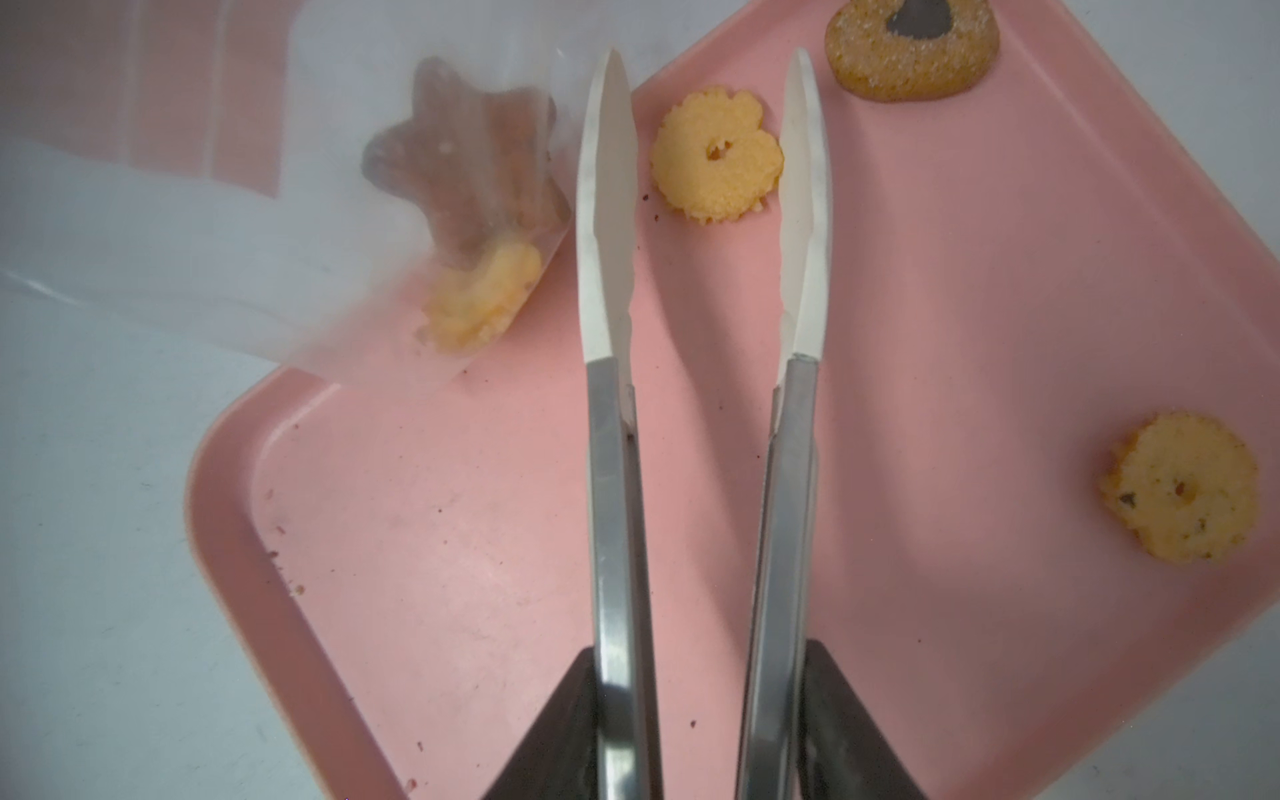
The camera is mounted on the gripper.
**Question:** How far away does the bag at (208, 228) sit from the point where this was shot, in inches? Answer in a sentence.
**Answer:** The camera is separated from the bag at (208, 228) by 6.3 in.

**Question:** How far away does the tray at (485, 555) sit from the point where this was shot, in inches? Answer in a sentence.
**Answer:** The camera is separated from the tray at (485, 555) by 5.8 in.

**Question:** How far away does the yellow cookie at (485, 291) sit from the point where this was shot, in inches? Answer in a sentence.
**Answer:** The camera is separated from the yellow cookie at (485, 291) by 5.6 in.

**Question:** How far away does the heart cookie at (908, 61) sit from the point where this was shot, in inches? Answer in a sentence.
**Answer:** The camera is separated from the heart cookie at (908, 61) by 5.9 in.

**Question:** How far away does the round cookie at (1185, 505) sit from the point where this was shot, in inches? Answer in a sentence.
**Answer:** The camera is separated from the round cookie at (1185, 505) by 5.2 in.

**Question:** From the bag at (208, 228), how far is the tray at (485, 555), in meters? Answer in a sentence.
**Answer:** Taking depth into account, the bag at (208, 228) and the tray at (485, 555) are 0.150 m apart.

